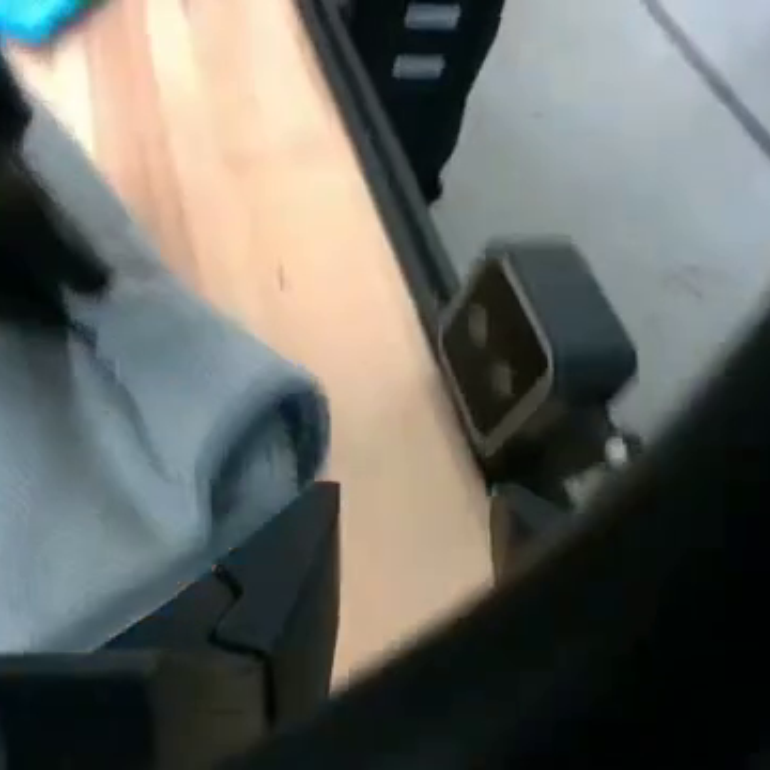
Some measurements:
### How deep is the cloth at [9, 478] relative to the fingertips, in the gripper's pointing direction in millimeters?
39 mm

### How should I move, left or right, to get my gripper in line with the cloth at [9, 478]?
left

